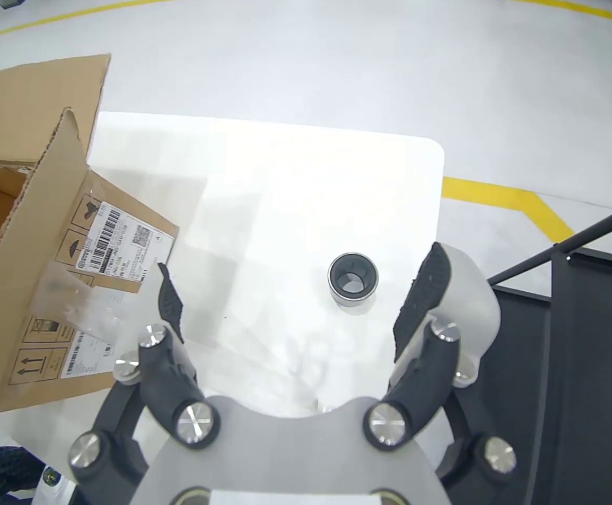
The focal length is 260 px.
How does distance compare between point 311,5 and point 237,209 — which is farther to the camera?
point 311,5

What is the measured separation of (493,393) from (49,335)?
1034 millimetres

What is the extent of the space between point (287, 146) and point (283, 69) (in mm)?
1326

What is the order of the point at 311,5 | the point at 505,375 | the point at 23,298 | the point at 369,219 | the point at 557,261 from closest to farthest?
the point at 23,298
the point at 369,219
the point at 557,261
the point at 505,375
the point at 311,5

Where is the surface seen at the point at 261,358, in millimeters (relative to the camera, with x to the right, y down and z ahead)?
(-59, 134, 316)

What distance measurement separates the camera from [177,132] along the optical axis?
1.458 feet

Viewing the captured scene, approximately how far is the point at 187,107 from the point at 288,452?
175.0 centimetres

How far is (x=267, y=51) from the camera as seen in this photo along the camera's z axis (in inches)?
57.89

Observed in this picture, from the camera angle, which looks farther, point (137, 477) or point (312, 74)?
point (312, 74)

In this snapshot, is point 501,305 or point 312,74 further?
point 312,74

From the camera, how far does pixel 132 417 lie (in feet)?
0.24

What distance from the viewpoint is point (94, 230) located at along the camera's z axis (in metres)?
0.25

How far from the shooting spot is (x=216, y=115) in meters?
1.35

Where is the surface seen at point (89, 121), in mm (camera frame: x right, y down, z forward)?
(-214, -129, 229)

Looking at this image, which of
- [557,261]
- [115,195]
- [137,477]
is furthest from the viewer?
[557,261]

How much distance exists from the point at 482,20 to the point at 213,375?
2.14m

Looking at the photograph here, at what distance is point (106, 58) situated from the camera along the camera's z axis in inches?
9.08

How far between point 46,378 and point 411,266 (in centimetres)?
40.5

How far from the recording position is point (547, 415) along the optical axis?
0.42 meters

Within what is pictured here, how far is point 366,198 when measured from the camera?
36.0cm

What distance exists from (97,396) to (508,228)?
4.215 ft

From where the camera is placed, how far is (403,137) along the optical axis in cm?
38.1

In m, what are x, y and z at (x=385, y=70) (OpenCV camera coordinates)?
(0.415, -0.959, 1.287)
